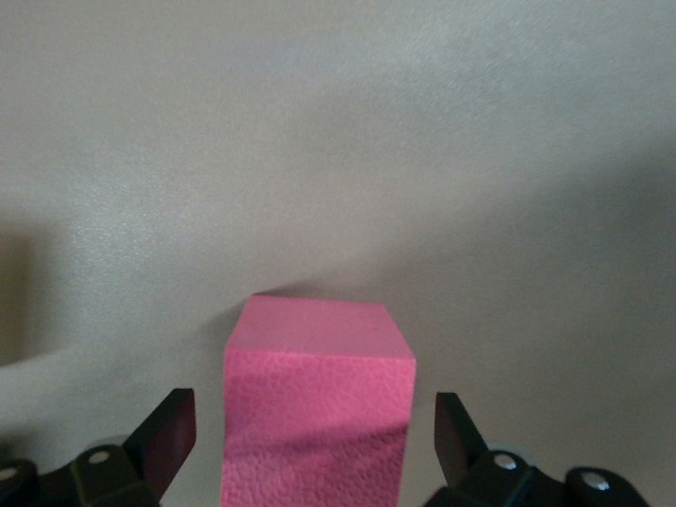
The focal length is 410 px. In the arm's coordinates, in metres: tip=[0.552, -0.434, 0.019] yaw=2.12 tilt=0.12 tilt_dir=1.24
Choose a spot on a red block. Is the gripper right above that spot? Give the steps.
Red block: pixel (318, 412)
Spot straight below the gripper: (315, 412)
Error right in the picture ≈ 0.000 m
Error up in the picture ≈ 0.020 m
Picture right, in the arm's axes = (cos(yaw), sin(yaw)) = (cos(2.12), sin(2.12)) = (-0.522, 0.853)
Picture up, in the arm's axes = (-sin(yaw), cos(yaw)) = (-0.853, -0.522)
Move = error right * picture right + error up * picture up = 0.000 * (-0.522, 0.853) + 0.020 * (-0.853, -0.522) = (-0.017, -0.010) m
Goal = tip + move = (0.552, -0.434) + (-0.017, -0.010) = (0.535, -0.444) m
Length of the move = sqrt((-0.017)^2 + (-0.010)^2) = 0.01972 m
Lined up (within 0.02 m)? 0.01972 < 0.02, so yes
